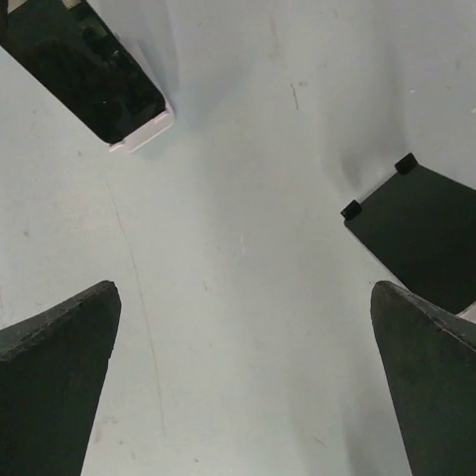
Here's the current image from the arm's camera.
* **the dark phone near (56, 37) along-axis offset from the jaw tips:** 239 mm
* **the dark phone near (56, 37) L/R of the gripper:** left
